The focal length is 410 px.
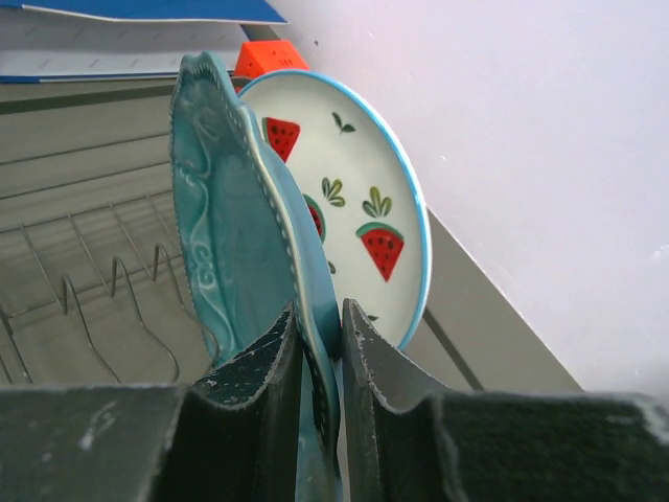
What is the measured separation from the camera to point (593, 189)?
388 mm

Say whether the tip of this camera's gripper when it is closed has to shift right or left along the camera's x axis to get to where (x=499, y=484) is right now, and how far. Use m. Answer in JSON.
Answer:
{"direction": "right", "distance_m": 0.016}

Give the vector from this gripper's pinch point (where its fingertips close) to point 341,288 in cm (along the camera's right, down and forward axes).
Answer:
(0.8, 0.3, 13.4)

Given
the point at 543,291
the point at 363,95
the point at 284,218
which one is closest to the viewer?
the point at 284,218

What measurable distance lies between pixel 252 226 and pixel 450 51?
0.328m

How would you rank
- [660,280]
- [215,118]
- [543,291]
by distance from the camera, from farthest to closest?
[543,291] > [660,280] > [215,118]

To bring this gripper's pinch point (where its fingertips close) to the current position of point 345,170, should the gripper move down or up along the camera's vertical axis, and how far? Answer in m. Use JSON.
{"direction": "up", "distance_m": 0.071}

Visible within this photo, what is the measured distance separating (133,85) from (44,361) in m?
0.284

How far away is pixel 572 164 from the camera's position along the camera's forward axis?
1.283 ft

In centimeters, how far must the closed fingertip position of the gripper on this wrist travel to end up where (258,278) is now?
8.4

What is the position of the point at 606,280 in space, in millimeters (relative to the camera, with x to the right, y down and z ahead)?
(279, 27, 415)

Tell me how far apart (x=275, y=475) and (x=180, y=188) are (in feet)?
0.686

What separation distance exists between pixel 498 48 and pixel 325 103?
0.245m

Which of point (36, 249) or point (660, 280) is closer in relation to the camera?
point (36, 249)

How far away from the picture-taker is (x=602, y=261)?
0.410 m

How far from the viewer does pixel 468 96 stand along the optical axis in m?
0.430

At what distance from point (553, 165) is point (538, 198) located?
3.7cm

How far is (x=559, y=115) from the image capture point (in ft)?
1.248

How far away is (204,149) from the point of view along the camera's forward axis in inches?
8.44

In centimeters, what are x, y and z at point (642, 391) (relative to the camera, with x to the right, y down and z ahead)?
(33.4, 14.9, 43.8)

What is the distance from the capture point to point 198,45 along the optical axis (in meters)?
0.476

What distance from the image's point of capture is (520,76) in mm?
389

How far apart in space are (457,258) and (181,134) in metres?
0.370

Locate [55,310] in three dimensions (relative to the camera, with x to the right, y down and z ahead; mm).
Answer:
(-199, 40, 290)

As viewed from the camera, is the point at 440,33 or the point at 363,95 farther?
the point at 363,95

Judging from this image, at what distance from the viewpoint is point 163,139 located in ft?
1.305

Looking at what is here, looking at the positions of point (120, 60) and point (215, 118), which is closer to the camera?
point (215, 118)
